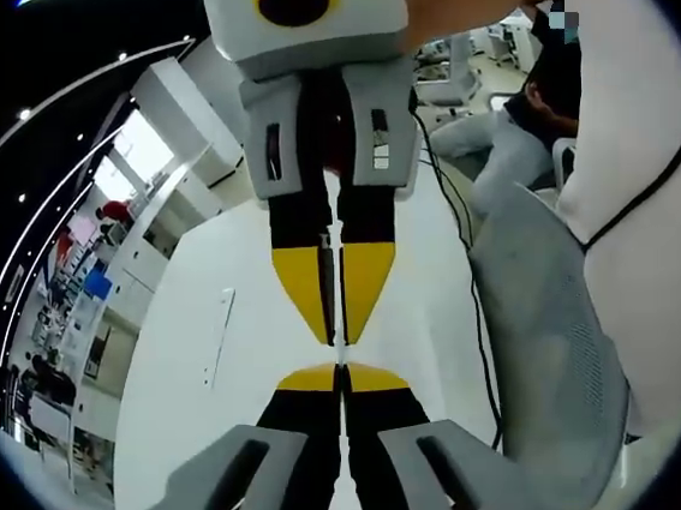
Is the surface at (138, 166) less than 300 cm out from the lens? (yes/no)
No

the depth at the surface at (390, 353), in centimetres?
38.1 cm

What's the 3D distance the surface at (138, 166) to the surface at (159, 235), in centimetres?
252.8 cm

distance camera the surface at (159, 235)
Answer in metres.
3.048 m

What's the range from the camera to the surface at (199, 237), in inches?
39.7 in

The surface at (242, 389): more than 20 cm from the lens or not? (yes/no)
Yes

